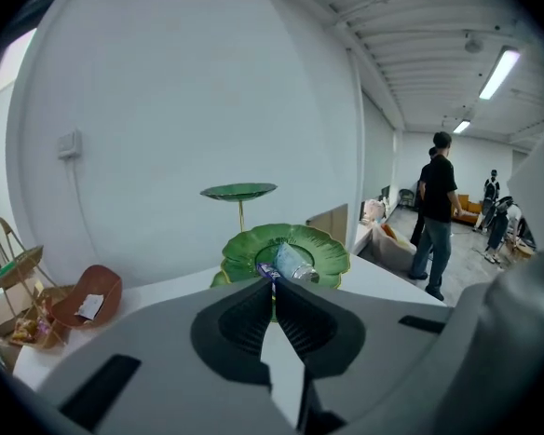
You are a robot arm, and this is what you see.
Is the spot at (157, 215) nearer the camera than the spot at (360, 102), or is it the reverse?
The spot at (157, 215)
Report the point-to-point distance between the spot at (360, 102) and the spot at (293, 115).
1086 millimetres
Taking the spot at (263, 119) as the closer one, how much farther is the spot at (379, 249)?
1201 millimetres
